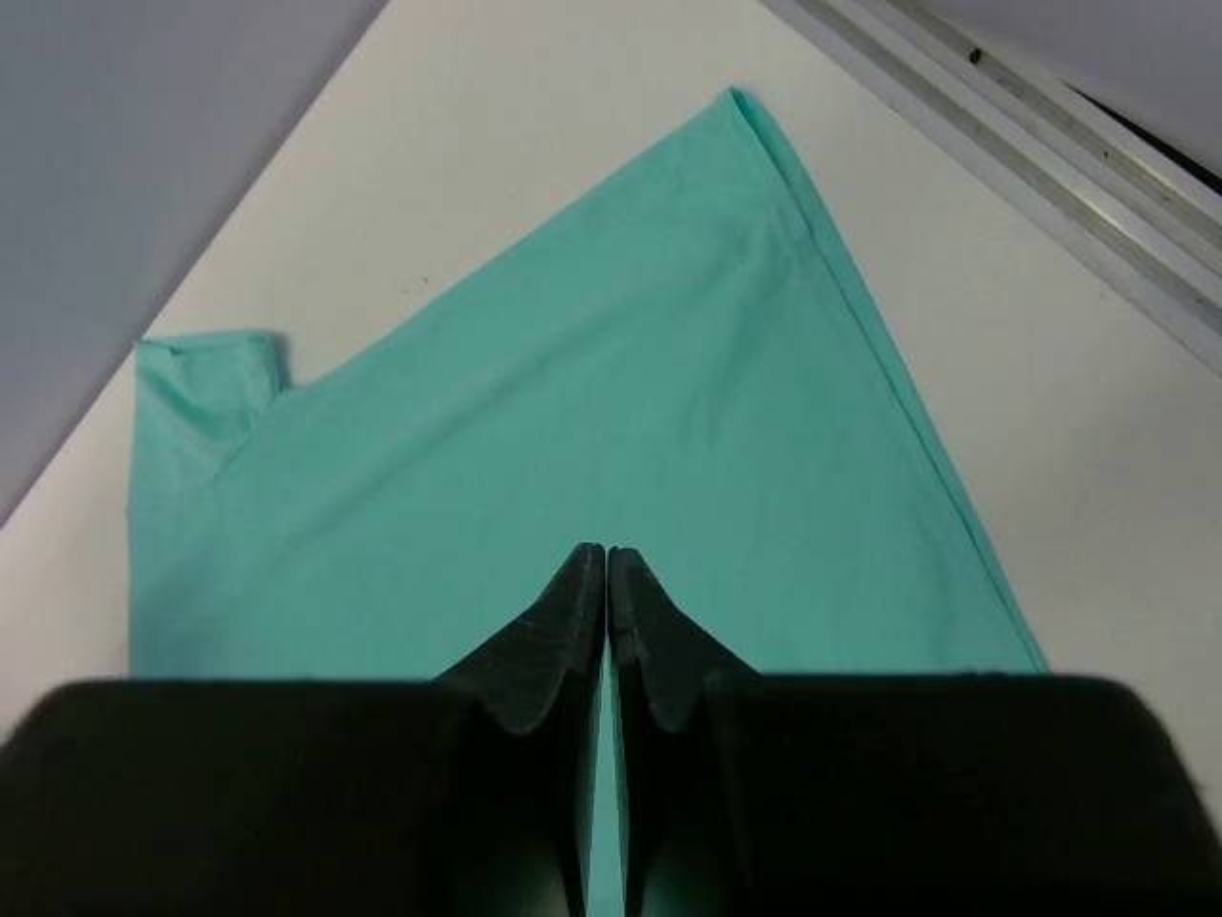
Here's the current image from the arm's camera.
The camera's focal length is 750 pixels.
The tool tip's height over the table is 269 mm.
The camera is 407 mm above the table.
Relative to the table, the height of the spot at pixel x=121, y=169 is 77 mm.
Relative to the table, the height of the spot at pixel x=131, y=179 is 68 mm.
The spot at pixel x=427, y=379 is 0 mm above the table.
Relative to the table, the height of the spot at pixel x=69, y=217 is 88 mm.
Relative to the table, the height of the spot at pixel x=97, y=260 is 55 mm.
